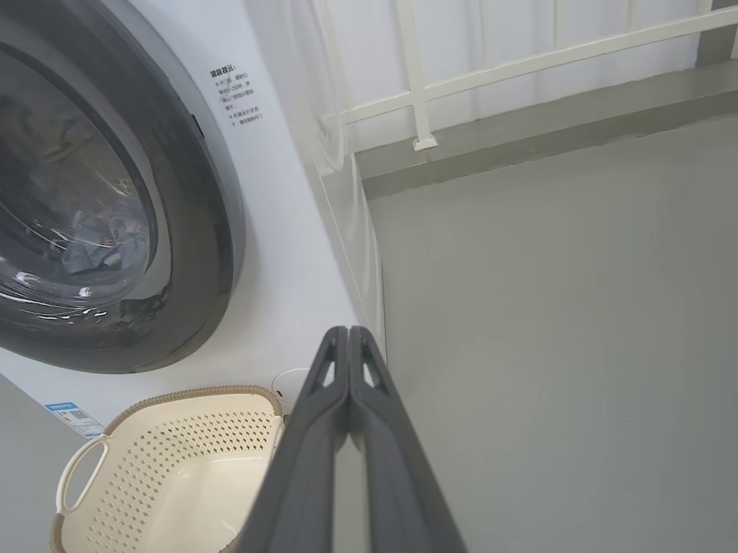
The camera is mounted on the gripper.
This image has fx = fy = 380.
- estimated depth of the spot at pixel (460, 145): 48.5 inches
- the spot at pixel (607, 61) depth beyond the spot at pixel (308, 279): 32.6 inches
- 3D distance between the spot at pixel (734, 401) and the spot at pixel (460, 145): 37.4 inches
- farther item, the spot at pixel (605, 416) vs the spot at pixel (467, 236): The spot at pixel (467, 236)
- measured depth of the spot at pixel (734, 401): 19.1 inches
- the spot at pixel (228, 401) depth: 20.7 inches
